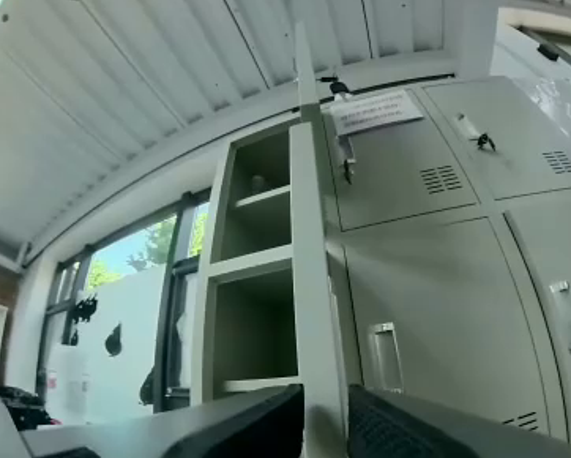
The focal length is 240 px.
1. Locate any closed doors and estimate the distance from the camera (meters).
(x=455, y=316), 0.3 metres
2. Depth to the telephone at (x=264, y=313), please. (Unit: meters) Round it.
The camera can't see the telephone from here.
